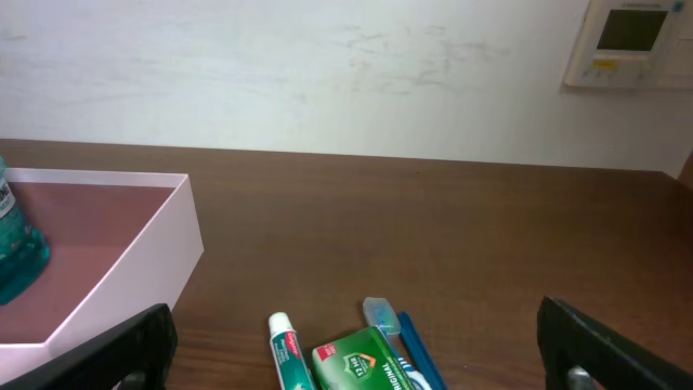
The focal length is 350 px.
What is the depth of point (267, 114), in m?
0.600
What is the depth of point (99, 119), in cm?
61.4
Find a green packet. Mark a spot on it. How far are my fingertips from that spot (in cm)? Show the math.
Where the fingertips would meet: at (342, 323), depth ≈ 9.5 cm
Green packet: at (354, 362), depth ≈ 24.0 cm
Ahead = object depth − fingertip depth = 24.0 − 9.5 = 14.5 cm
Right of the fingertips ≈ 0.8 cm
Down from the fingertips ≈ 8.1 cm
Total distance = √(ahead² + right² + down²) = √(14.5² + 0.8² + 8.1²) = 16.6 cm
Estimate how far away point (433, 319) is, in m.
0.316
